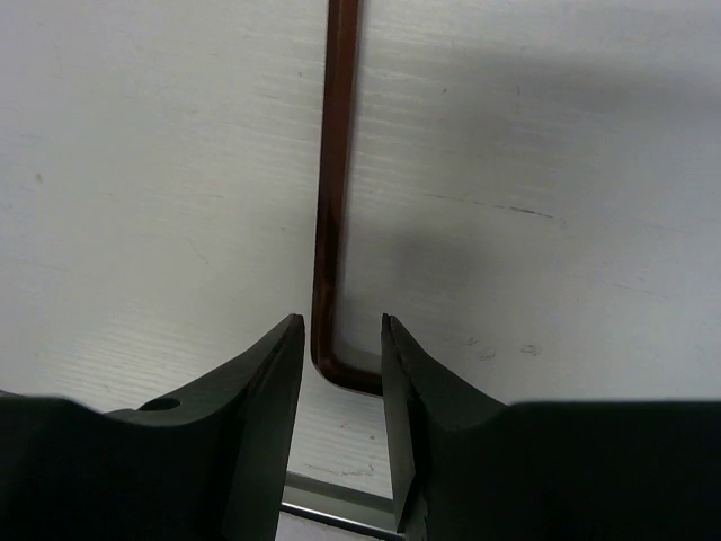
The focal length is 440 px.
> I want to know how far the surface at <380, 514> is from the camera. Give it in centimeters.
That's 22.1 centimeters.
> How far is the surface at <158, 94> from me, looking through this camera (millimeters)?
About 136 millimeters from the camera.
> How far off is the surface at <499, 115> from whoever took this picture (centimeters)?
It's 11.9 centimeters away.
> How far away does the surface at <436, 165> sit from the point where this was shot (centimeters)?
I'd say 12.9 centimeters.
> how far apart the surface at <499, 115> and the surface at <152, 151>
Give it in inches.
Looks like 4.4 inches.
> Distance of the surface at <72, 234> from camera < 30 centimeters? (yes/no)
Yes
